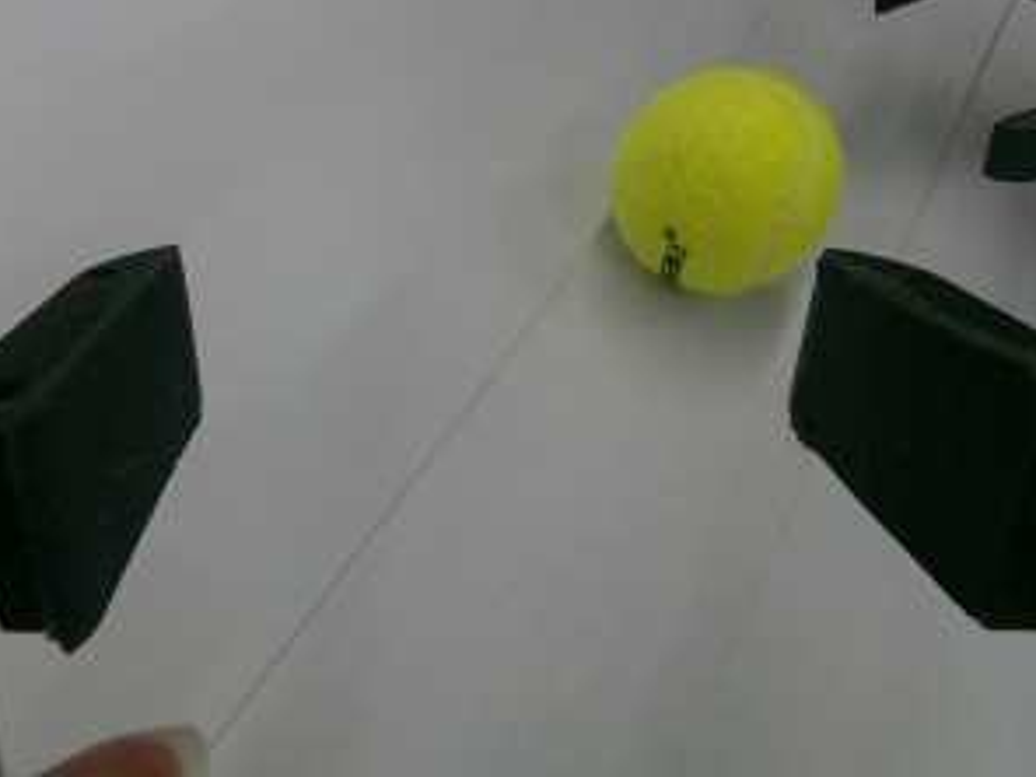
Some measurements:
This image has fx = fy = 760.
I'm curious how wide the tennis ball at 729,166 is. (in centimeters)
6.2 cm
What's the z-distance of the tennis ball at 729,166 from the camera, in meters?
0.202 m
